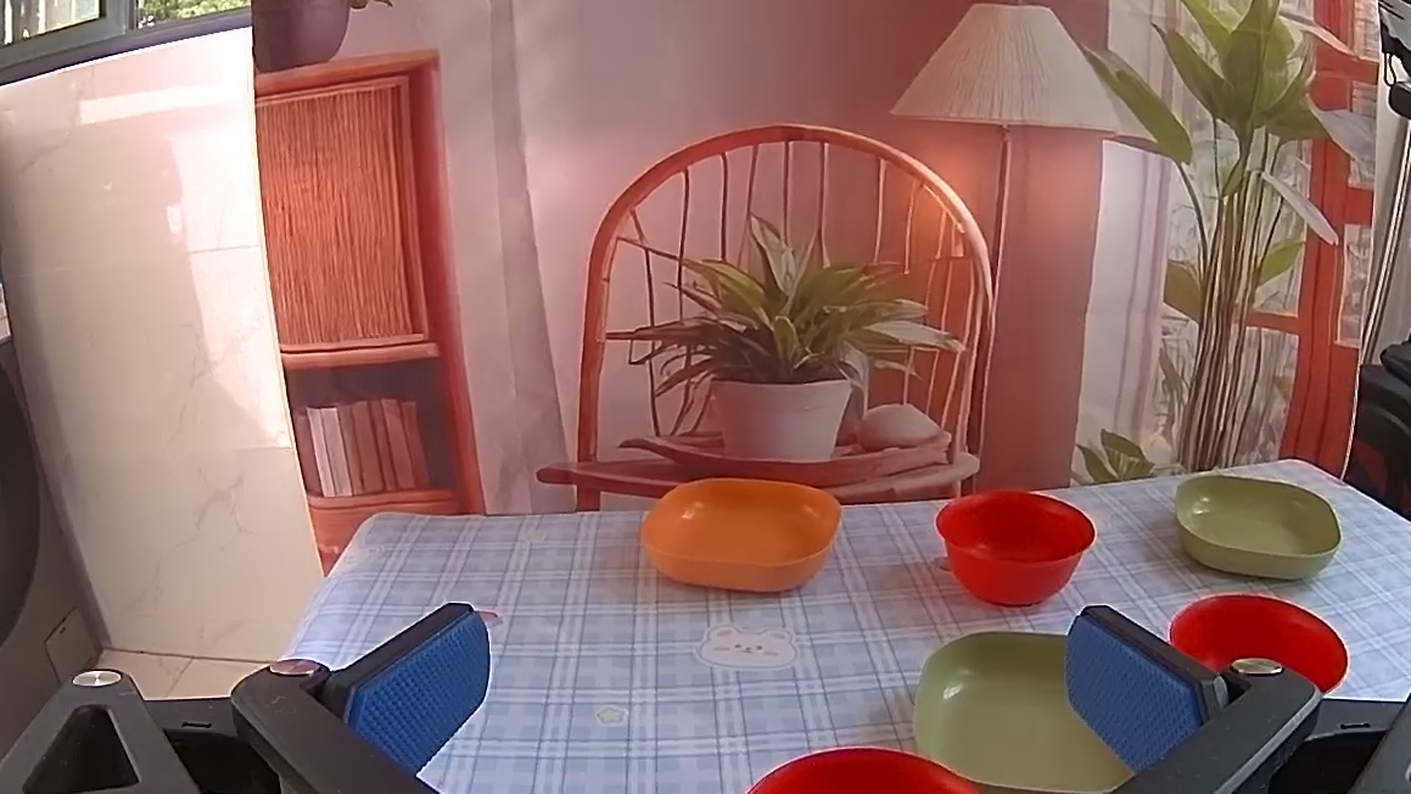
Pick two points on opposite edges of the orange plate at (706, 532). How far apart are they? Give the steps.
Physical span ≈ 13.9 cm
Opposite edges: (642, 525), (831, 542)
Apparent span = sqrt((831 - 642)^2 + (542 - 525)^2) = 190 px
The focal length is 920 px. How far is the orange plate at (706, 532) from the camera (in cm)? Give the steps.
Distance from the camera = focal length * physical span / apparent span = 920 * 13.9 / 190 = 67.3 cm
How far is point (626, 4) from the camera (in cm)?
72.8
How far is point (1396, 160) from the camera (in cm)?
107.1
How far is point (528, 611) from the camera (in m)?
0.583
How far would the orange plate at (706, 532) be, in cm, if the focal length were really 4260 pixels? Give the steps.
Distance from the camera = focal length * physical span / apparent span = 4260 * 13.9 / 190 = 311.7 cm
